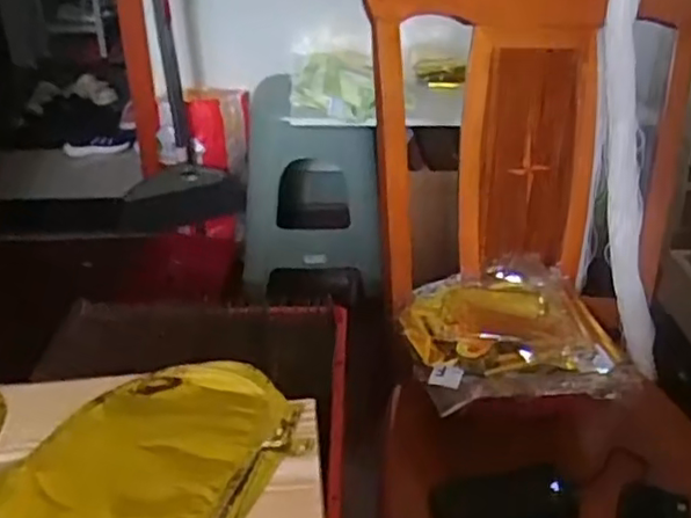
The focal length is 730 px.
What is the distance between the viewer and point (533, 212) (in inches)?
43.56

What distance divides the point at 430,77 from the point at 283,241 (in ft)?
2.336

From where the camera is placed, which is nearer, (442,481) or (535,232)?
(442,481)

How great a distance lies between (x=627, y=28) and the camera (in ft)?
3.347

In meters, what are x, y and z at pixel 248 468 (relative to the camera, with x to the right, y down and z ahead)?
(-0.055, 0.121, 0.434)

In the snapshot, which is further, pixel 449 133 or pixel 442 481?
pixel 449 133

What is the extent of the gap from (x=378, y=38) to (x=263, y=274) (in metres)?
1.121

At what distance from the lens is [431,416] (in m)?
0.847

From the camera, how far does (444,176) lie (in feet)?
6.492

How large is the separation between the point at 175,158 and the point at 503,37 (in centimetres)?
126.3

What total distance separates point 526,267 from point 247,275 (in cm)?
115.5

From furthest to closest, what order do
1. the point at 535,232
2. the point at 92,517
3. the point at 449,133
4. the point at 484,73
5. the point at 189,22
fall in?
the point at 189,22 → the point at 449,133 → the point at 535,232 → the point at 484,73 → the point at 92,517

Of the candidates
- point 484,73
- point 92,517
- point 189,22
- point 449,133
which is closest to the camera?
point 92,517

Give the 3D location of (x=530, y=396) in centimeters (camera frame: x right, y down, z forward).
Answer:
(22.2, 16.5, 86.0)

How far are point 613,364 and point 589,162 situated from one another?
339 mm

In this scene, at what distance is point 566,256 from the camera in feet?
3.828

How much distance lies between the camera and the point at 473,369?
884 mm

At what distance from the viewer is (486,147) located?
1089mm

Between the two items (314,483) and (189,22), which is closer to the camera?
(314,483)

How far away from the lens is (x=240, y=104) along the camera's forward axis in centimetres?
208.9

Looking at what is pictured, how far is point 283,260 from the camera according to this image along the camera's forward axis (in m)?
1.973

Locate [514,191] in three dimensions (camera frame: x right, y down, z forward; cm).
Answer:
(25.2, -10.0, 106.3)

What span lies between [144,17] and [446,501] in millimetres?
1465
